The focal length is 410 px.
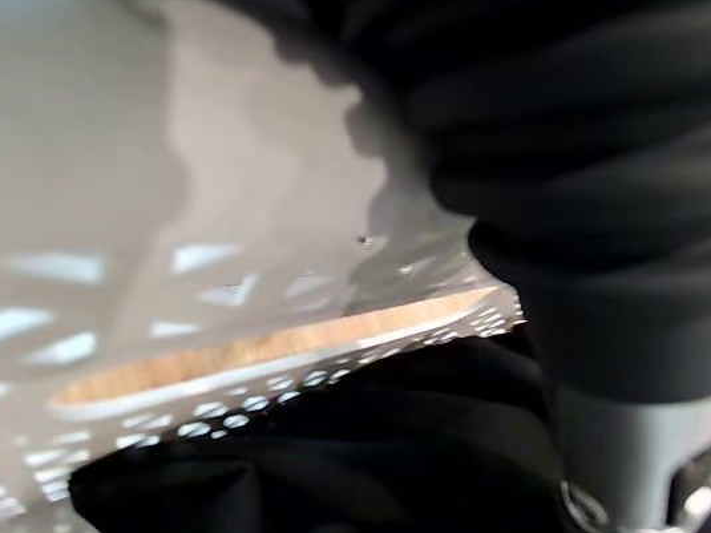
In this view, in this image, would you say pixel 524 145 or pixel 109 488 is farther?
pixel 109 488

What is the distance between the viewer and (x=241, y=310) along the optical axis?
8.9cm

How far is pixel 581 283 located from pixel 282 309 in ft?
0.23

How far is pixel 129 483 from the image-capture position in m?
0.14

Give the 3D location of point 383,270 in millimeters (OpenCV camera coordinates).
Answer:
(7, 1, 102)

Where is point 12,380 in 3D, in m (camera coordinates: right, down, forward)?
(-0.064, 0.021, 0.074)

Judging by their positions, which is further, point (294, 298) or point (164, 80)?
point (294, 298)

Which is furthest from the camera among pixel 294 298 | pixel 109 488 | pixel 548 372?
pixel 109 488

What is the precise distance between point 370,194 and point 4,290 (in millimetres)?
53

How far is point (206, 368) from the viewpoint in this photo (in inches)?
4.35

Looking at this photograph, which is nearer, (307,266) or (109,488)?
(307,266)

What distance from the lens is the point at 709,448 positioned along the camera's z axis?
6.6cm

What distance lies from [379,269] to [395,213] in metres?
0.03

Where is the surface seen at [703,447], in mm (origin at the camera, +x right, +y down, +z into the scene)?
(55, 29, 65)

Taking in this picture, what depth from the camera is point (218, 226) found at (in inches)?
2.52

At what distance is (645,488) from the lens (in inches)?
3.03

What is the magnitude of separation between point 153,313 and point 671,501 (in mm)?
103

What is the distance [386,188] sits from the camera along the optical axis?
70 mm

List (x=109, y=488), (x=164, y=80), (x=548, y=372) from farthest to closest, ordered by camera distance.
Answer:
1. (x=109, y=488)
2. (x=548, y=372)
3. (x=164, y=80)

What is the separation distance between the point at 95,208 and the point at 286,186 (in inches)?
1.11

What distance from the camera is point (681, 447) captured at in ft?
0.21

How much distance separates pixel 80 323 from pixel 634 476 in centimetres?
10.3

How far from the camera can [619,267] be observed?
0.168ft
